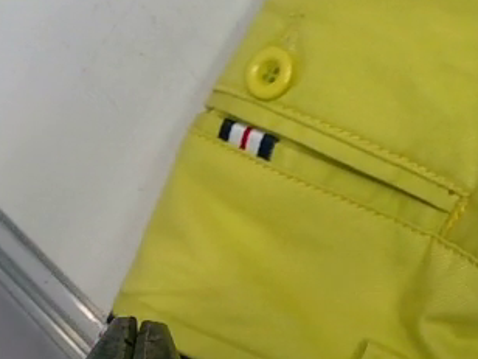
Does the part of the yellow cloth at (457, 219) fall inside the right half of the frame? Return JSON.
Answer: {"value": "yes"}
Pushed sideways the short way to the frame's border, which border does the yellow cloth at (457, 219) hit, left or right? Return JSON.
Answer: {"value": "right"}
